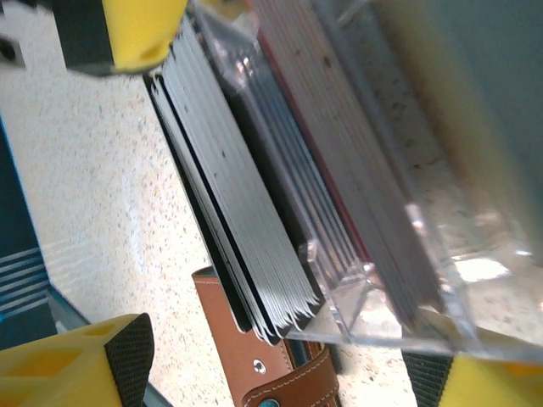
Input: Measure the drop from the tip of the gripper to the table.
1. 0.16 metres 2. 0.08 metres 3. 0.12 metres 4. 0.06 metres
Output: 4.
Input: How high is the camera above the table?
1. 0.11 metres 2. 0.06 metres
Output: 1.
